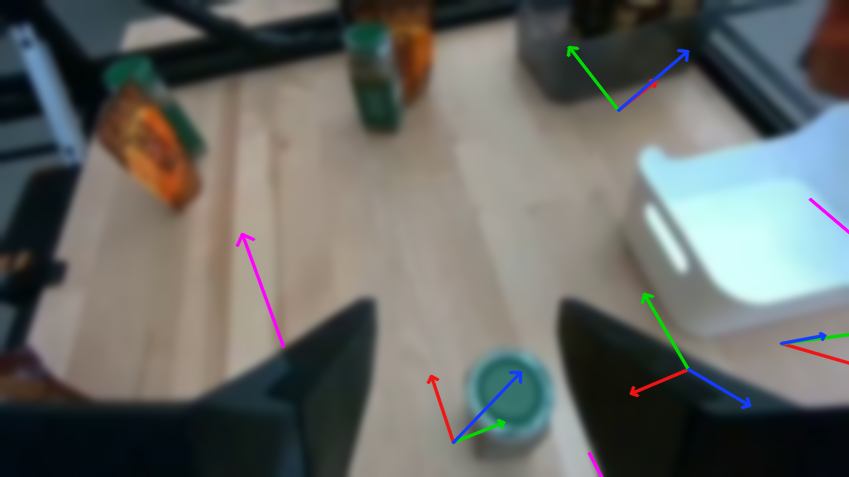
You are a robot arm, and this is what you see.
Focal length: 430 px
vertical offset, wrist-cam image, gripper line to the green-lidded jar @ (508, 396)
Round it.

9 cm down.

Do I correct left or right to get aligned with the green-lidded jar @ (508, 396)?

Right.

